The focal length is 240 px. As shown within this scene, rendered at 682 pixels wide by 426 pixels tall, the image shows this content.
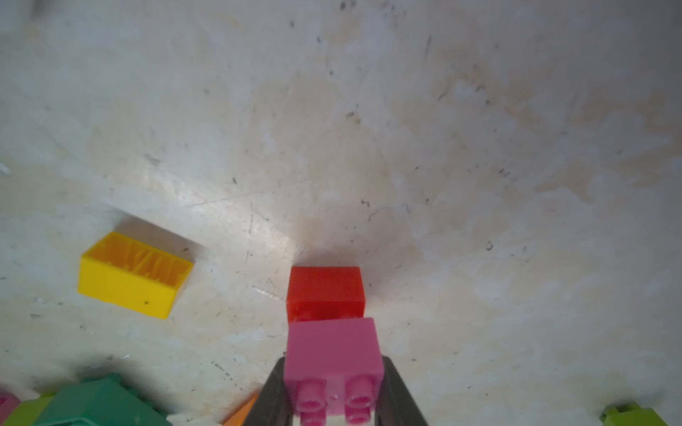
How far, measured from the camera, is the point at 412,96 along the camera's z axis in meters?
0.078

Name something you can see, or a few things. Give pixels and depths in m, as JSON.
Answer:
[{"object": "pink brick", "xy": [331, 350], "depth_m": 0.079}, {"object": "red brick", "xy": [324, 291], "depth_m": 0.099}]

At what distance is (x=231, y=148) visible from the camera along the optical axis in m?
0.084

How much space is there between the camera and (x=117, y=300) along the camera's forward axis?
0.316 feet

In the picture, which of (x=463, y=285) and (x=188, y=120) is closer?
(x=188, y=120)

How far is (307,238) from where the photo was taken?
0.105 m

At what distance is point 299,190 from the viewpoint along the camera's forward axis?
0.306 ft

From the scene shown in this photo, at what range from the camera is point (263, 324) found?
13.3cm

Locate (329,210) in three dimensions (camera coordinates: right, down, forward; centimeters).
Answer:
(-0.3, -0.6, 9.8)

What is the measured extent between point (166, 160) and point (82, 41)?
3.4cm

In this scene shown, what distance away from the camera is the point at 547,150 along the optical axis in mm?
90

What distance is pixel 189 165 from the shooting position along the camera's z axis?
0.086 metres

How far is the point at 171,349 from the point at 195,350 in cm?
1.4

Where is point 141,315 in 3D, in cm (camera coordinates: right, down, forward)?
(-10.2, 4.3, 12.5)

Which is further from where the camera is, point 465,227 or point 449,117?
point 465,227

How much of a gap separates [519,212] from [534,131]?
32 mm

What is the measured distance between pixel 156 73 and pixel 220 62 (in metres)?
0.019

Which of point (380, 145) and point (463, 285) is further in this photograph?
point (463, 285)
